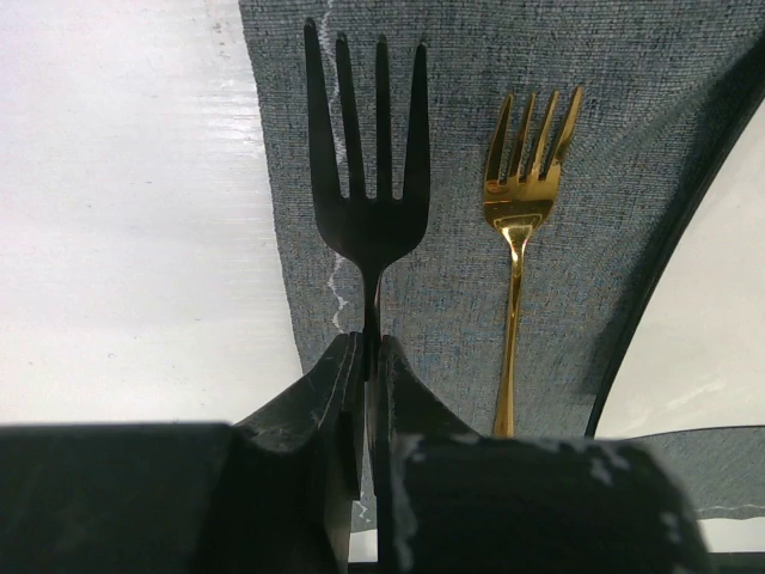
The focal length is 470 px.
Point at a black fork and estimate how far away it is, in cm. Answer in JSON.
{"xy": [373, 232], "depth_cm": 11.8}
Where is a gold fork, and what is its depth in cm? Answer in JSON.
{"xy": [519, 200], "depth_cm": 15.2}
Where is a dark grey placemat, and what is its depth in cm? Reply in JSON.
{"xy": [665, 74], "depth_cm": 12.5}
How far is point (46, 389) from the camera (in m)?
0.229
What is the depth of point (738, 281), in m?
0.168
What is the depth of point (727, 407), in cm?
22.0
